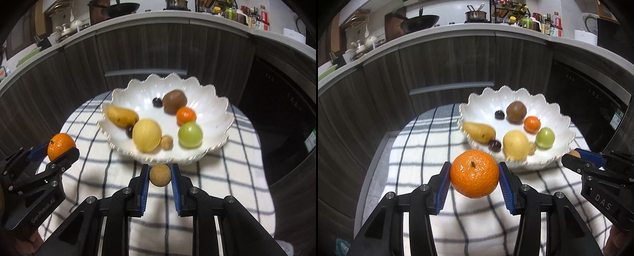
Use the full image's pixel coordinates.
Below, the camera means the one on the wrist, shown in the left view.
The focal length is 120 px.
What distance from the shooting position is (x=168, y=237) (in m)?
0.140

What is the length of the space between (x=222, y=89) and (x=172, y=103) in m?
0.626

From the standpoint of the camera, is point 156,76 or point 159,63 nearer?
point 156,76

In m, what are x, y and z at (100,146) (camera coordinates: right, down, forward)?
(-0.138, 0.025, 0.261)

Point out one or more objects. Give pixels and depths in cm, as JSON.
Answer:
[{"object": "small mandarin", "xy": [186, 116], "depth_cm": 25.6}, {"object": "green fruit", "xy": [190, 134], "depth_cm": 21.3}, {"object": "pear", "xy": [121, 116], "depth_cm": 24.9}, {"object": "small tan round fruit", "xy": [159, 174], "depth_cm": 10.8}, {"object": "kiwi", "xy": [175, 101], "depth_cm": 28.1}, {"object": "yellow round fruit", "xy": [147, 135], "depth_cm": 21.2}]

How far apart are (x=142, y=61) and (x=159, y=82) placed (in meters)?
0.466

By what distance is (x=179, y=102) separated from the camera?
0.282 metres

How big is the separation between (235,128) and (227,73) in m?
0.546

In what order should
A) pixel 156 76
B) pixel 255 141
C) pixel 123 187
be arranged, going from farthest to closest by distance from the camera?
1. pixel 156 76
2. pixel 255 141
3. pixel 123 187

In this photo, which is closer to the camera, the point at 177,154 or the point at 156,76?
the point at 177,154

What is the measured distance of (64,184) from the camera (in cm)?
19.1

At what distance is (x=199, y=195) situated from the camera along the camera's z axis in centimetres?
6.8

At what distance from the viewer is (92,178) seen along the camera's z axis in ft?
0.685

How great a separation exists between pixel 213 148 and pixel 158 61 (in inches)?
26.94

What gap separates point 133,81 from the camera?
0.318 meters

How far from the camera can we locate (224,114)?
0.234 m

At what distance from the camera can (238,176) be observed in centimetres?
19.7

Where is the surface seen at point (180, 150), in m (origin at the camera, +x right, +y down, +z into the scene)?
(0.042, 0.029, 0.239)
